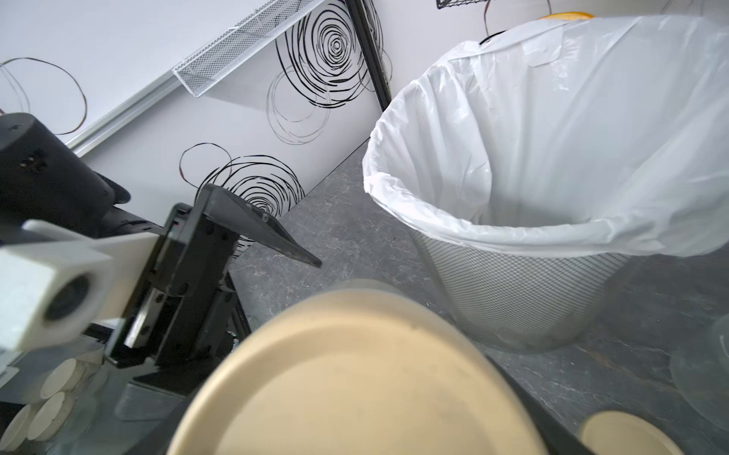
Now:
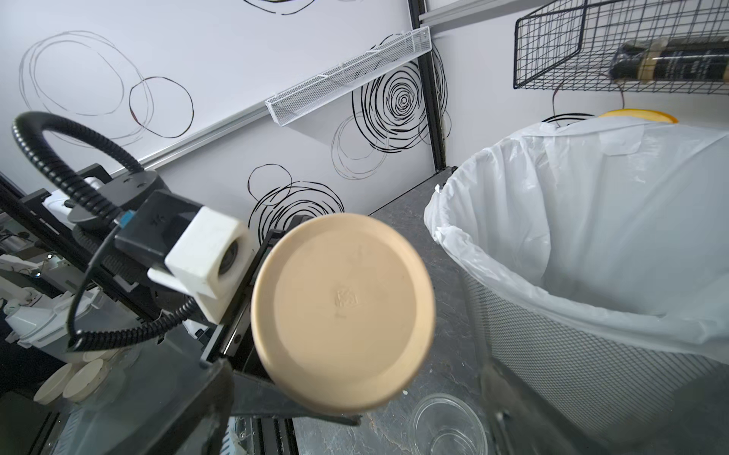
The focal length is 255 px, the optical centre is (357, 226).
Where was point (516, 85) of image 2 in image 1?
[440, 5]
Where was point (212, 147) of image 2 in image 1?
[123, 136]
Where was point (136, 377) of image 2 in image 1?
[110, 398]
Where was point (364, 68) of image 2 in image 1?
[283, 12]
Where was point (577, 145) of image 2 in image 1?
[503, 61]
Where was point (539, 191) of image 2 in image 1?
[473, 118]
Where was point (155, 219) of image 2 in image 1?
moved
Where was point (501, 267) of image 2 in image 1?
[427, 206]
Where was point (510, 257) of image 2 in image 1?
[455, 193]
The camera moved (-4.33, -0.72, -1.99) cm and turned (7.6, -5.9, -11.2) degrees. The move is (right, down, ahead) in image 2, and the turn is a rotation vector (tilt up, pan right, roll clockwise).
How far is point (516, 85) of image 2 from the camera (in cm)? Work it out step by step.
Match in image 1: (440, 5)
Lens distortion: small, but non-square pixels can throw off triangulation
Depth by eye ≈ 39.7 cm
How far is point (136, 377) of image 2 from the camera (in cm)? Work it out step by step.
Match in image 1: (110, 398)
Lens distortion: small, but non-square pixels can throw off triangulation
Depth by eye ≈ 63.5 cm
